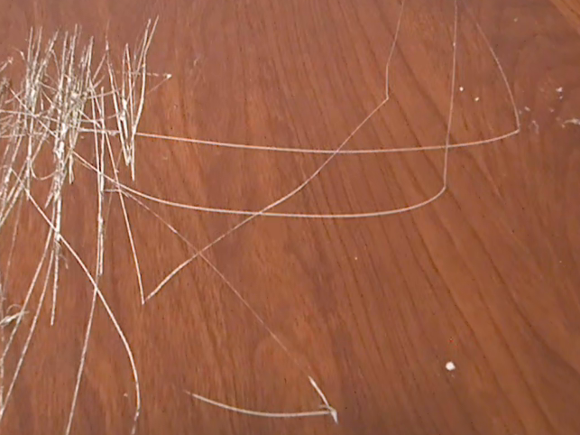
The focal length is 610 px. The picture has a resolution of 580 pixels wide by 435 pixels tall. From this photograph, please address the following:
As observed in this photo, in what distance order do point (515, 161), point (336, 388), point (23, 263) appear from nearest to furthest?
1. point (336, 388)
2. point (23, 263)
3. point (515, 161)

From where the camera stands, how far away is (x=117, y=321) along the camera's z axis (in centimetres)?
19.3

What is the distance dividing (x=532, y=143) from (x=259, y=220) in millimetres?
111

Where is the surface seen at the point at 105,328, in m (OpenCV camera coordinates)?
(-0.061, 0.034, 0.192)

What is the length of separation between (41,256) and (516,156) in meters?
0.181

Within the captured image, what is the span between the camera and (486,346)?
191mm

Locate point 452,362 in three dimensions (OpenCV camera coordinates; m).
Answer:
(0.048, 0.041, 0.187)

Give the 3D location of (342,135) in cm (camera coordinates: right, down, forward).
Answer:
(1.9, -3.0, 25.0)

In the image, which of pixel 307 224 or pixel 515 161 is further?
pixel 515 161

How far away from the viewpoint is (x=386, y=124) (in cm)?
25.4

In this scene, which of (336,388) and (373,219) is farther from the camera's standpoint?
(373,219)

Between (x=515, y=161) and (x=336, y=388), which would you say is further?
(x=515, y=161)

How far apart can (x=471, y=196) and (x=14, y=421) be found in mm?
171

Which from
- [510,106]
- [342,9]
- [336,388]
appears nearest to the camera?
[336,388]

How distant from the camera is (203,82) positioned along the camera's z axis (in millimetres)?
271

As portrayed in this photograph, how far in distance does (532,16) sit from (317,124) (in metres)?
0.123

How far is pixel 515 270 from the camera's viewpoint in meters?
0.210

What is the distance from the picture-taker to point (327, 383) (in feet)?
0.596

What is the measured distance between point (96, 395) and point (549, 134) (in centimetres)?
19.3

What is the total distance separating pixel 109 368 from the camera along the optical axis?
182mm

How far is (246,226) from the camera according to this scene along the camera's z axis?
0.718ft

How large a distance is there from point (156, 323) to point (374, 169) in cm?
10.1

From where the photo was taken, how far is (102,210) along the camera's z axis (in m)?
0.223
